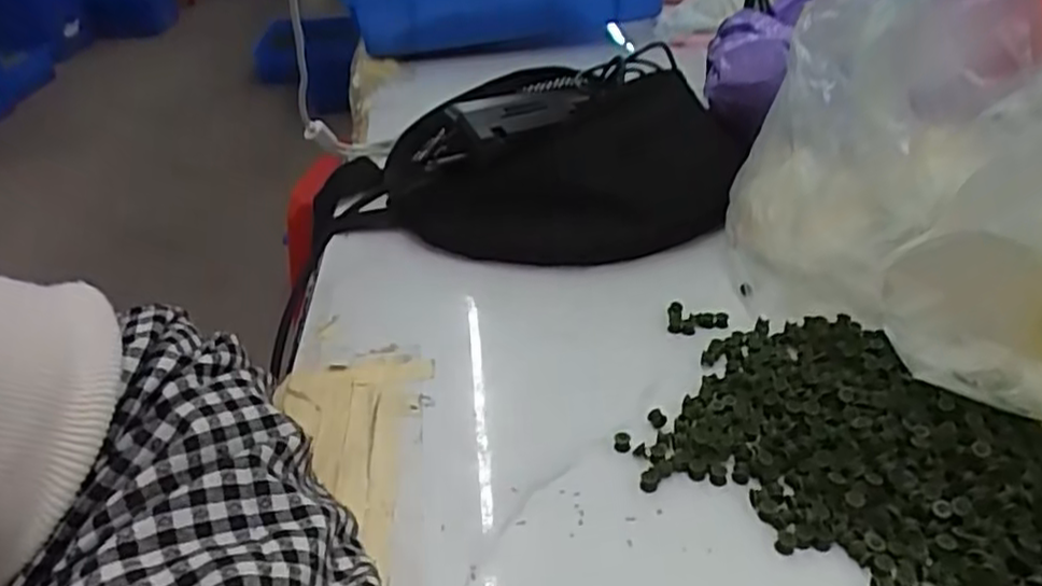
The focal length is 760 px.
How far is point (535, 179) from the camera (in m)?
0.497
